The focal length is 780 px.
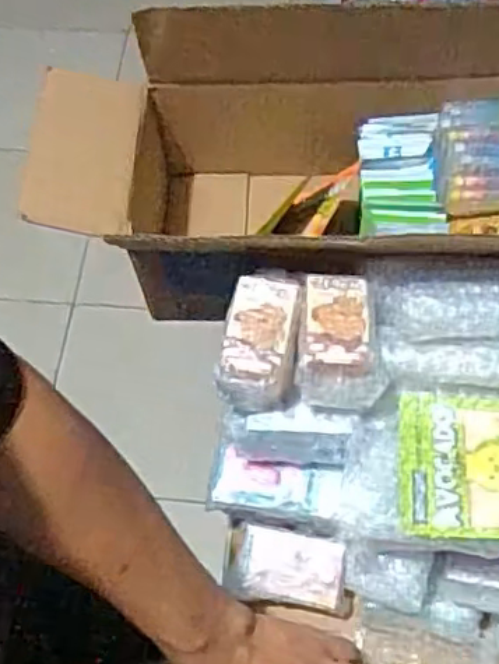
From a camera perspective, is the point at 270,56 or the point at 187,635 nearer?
the point at 187,635

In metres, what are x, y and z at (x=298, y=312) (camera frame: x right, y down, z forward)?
(0.037, -0.015, 0.584)

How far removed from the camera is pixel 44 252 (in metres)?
1.925

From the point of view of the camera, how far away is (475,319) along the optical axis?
57.4 centimetres

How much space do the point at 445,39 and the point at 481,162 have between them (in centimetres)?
11.2

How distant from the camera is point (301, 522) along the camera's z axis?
62.5 centimetres

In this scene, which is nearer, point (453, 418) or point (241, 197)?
point (453, 418)

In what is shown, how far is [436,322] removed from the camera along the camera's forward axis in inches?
22.71

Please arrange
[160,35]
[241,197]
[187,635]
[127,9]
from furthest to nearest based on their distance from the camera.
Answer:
[127,9] → [241,197] → [160,35] → [187,635]

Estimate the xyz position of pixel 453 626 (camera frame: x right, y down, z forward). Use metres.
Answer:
(0.157, 0.227, 0.592)

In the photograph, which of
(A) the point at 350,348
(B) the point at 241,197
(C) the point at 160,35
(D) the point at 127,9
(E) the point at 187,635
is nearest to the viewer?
(E) the point at 187,635

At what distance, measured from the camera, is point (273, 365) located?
0.562 m

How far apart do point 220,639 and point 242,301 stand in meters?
0.241

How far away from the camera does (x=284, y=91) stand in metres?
0.739

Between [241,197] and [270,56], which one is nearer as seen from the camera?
[270,56]

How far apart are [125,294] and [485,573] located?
3.820ft

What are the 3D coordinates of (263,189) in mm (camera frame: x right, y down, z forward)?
(15, -154, 844)

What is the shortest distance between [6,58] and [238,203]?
130.9cm

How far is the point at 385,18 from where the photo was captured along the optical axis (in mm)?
678

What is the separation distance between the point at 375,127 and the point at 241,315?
0.915ft

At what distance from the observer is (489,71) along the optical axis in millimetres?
708

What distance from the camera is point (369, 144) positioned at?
74.7 cm

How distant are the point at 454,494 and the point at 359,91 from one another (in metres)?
0.390
